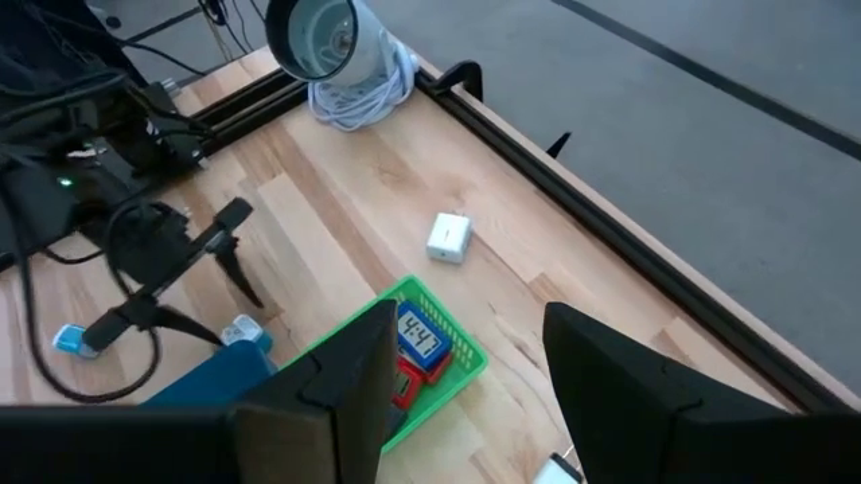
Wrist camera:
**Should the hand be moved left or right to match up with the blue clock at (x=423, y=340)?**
Left.

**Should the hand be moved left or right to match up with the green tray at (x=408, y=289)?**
Left.

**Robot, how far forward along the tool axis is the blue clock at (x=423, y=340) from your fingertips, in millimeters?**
256mm.

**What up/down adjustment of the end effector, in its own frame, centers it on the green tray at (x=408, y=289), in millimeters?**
Down 131mm.

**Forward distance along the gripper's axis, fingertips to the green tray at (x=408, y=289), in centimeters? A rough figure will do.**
28cm.

